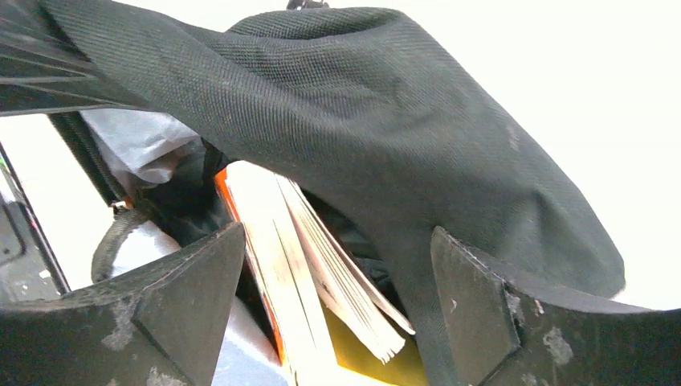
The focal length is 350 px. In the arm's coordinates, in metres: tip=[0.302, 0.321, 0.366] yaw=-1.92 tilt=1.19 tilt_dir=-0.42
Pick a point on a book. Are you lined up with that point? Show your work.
Book: pixel (318, 285)
Where the gripper would land, going straight down: (325, 245)
Gap right in the picture ≈ -0.002 m
Gap up in the picture ≈ -0.019 m
Picture right, in the arm's axes = (cos(yaw), sin(yaw)) = (cos(-1.92), sin(-1.92)) = (-0.342, -0.940)
Picture up, in the arm's axes = (-sin(yaw), cos(yaw)) = (0.940, -0.342)
Move = gap right · picture right + gap up · picture up = -0.002 · (-0.342, -0.940) + (-0.019) · (0.940, -0.342) = (-0.017, 0.008) m
New position = tip + move = (0.302, 0.321) + (-0.017, 0.008) = (0.285, 0.329) m
Distance to move = √((-0.017)² + 0.008²) = 0.019 m
Lined up (within 0.02 m)? 0.019 < 0.02, so yes
